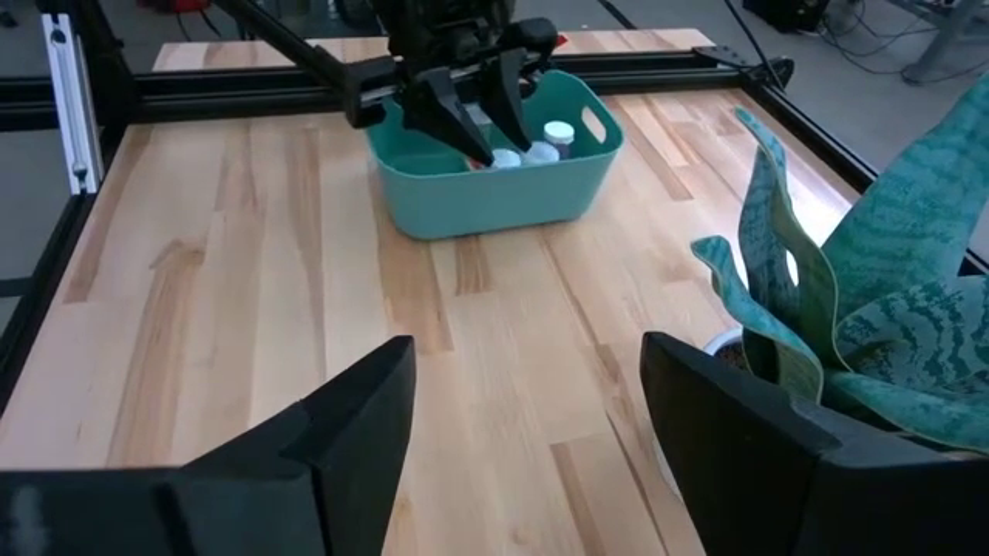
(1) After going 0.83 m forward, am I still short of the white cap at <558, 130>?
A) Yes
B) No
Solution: B) No
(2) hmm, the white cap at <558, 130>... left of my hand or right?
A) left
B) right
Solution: B) right
